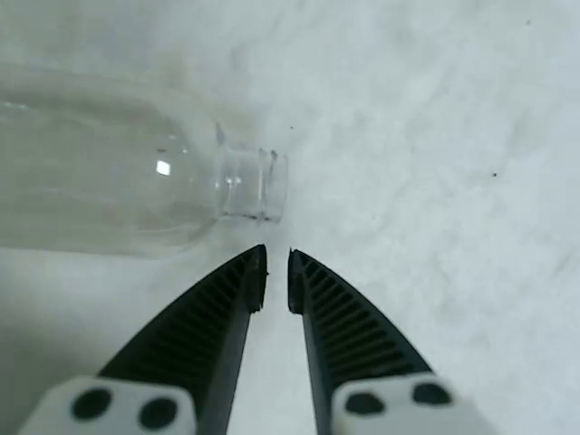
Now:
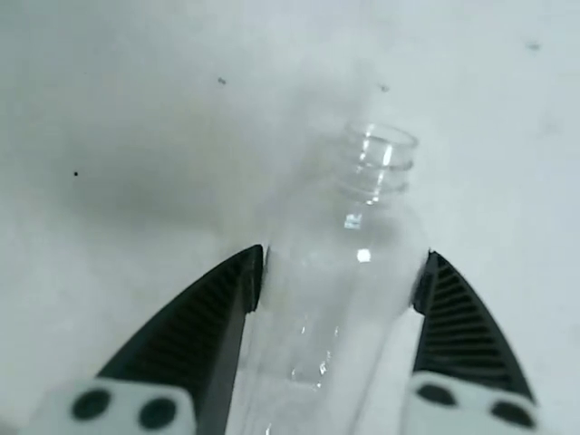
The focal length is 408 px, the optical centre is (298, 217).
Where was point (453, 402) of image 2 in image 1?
on the gripper
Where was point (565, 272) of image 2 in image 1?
out of view
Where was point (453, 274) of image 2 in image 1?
on the gripper
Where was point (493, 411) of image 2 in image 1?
on the gripper
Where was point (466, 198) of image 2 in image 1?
out of view
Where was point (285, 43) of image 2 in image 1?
out of view
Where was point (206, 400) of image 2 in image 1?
on the gripper
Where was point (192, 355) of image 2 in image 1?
on the gripper
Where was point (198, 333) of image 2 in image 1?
on the gripper
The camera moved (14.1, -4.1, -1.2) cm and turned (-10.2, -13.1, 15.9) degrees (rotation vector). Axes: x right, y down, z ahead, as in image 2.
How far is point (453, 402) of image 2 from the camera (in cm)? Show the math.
In image 1: it moves with the camera, so can't triangulate
Estimated depth ≈ 7.3 cm
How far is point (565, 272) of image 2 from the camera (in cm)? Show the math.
In image 1: out of view, so can't triangulate
Estimated depth ≈ 14.7 cm
